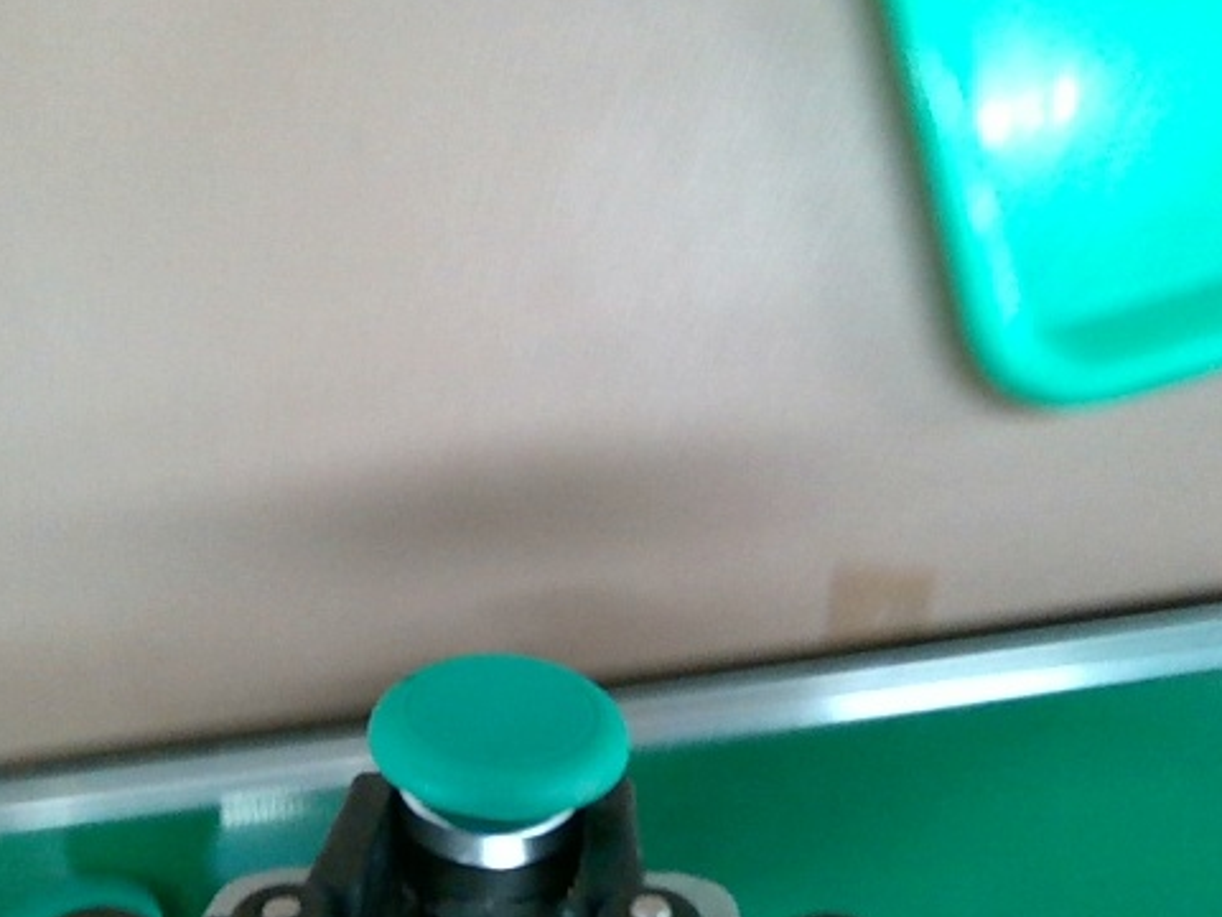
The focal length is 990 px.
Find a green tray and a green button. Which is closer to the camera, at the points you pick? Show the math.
Green tray: at (1134, 44), depth ~ 26.0 cm
Green button: at (490, 737), depth ~ 14.3 cm
Depths: 14.3 < 26.0
Answer: green button
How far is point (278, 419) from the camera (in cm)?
29.5
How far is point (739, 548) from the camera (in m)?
0.29
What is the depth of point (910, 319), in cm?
27.6
